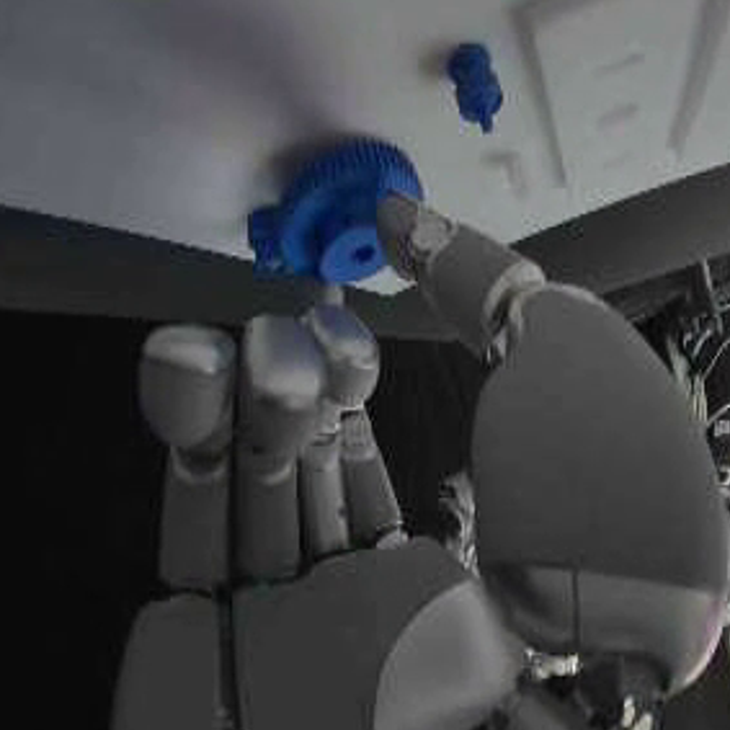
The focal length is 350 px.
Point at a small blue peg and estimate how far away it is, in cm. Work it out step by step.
Position in the image: (475, 83)
Opposite edges: (461, 45), (491, 130)
Apparent span = √((491 − 461)² + (130 − 45)²) = 90 px
Real span ≈ 2.3 cm
Distance from the camera = focal length × real span ÷ apparent span = 350 × 2.3 ÷ 90 = 8.9 cm
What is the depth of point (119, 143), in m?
0.083
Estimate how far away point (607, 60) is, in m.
0.087
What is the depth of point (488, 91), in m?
0.087
